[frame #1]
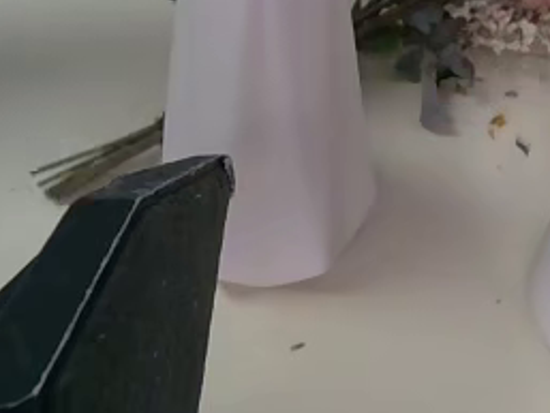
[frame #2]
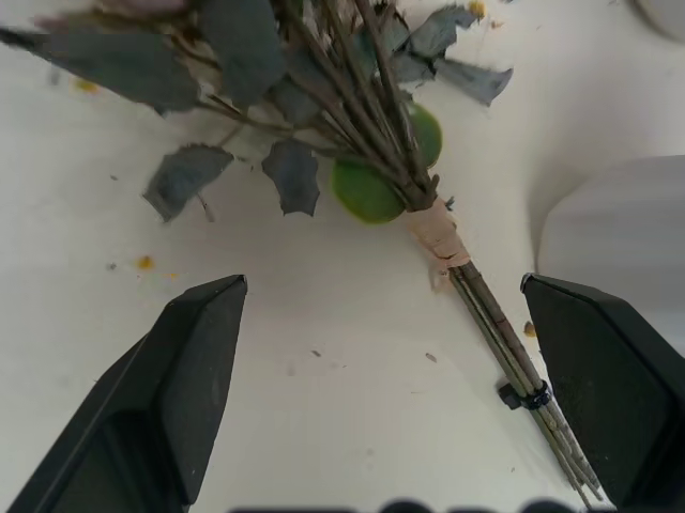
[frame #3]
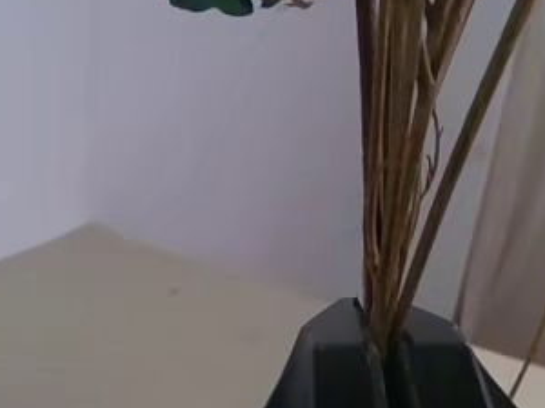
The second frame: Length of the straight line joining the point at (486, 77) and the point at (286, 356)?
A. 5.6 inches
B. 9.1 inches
A
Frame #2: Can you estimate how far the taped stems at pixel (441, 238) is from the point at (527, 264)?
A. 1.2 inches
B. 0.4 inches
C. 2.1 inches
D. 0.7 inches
C
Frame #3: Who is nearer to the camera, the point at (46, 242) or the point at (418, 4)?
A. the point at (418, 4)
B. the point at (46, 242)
A
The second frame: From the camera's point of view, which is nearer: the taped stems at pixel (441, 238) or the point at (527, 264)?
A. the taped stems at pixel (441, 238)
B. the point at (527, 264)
A
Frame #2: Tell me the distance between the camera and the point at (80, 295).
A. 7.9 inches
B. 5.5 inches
B
